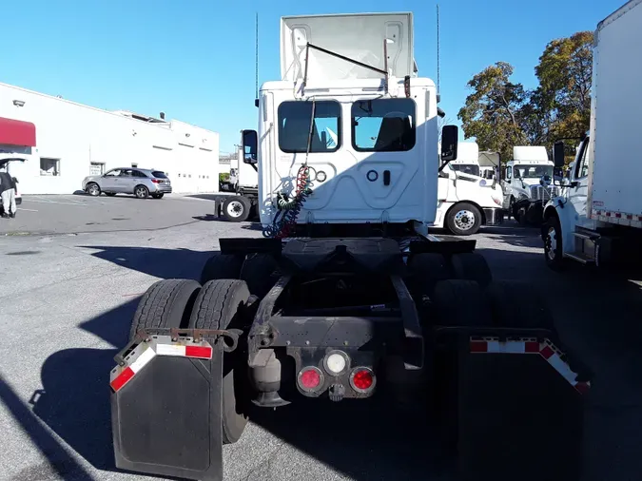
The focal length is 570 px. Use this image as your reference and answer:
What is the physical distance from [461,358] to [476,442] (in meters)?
0.45

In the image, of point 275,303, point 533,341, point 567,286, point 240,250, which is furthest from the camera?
point 567,286

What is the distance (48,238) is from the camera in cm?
1468

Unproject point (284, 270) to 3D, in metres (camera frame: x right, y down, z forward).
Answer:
(-0.28, 0.23, 4.41)

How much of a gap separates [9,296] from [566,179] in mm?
9531

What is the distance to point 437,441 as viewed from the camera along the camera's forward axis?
3.79 m

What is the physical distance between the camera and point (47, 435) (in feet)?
12.6

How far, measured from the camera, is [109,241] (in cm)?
1420

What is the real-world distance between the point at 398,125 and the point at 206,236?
34.4 ft

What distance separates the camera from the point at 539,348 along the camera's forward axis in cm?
295

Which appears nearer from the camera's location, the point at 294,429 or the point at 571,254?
the point at 294,429

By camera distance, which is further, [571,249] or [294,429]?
[571,249]

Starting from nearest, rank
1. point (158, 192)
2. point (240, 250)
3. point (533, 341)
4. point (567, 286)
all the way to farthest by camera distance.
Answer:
point (533, 341)
point (240, 250)
point (567, 286)
point (158, 192)

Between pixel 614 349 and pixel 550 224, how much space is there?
5107 millimetres

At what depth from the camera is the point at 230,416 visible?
3.37 metres

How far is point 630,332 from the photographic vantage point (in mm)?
6441

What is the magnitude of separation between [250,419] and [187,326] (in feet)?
3.15

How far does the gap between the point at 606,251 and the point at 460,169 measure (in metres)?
13.0

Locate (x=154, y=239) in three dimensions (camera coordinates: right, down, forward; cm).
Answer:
(-439, -4, 1496)

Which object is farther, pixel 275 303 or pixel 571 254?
pixel 571 254

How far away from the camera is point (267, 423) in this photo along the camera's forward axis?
409 centimetres

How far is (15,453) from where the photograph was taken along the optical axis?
3604mm

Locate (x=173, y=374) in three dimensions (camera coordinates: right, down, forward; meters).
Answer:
(-0.80, 0.72, 3.06)
